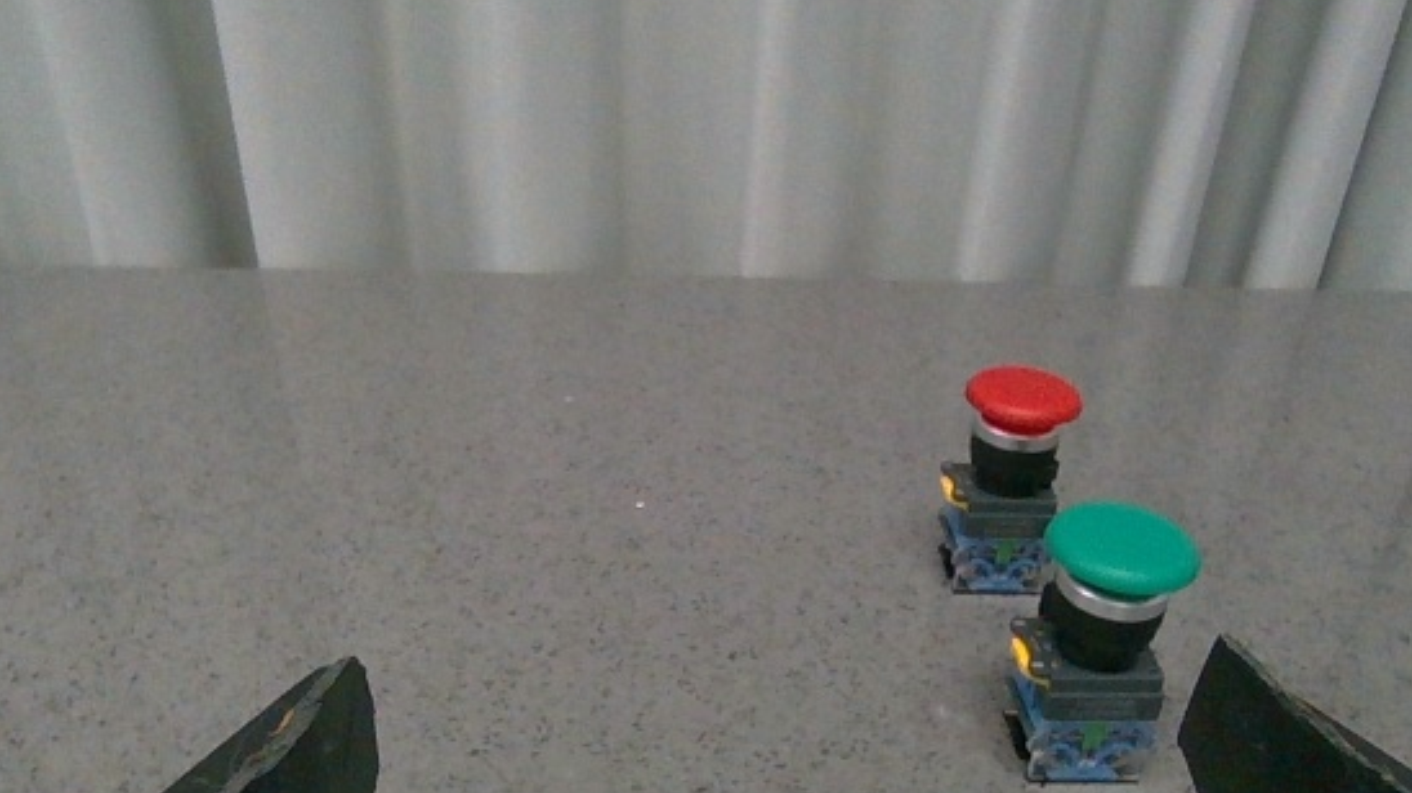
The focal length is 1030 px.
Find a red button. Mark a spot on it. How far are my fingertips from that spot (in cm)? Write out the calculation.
Where the fingertips would meet: pixel (775, 654), depth ≈ 10.2 cm
Red button: pixel (1019, 400), depth ≈ 33.8 cm
Ahead = object depth − fingertip depth = 33.8 − 10.2 = 23.6 cm
Right of the fingertips ≈ 10.4 cm
Down from the fingertips ≈ -4.1 cm
Straight-line distance = √(ahead² + right² + down²) = √(23.6² + 10.4² + (-4.1)²) = 26.1 cm
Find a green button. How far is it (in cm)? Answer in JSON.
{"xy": [1122, 549], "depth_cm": 26.1}
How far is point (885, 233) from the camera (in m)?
0.67
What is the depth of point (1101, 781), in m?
0.29
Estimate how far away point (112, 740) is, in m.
0.30
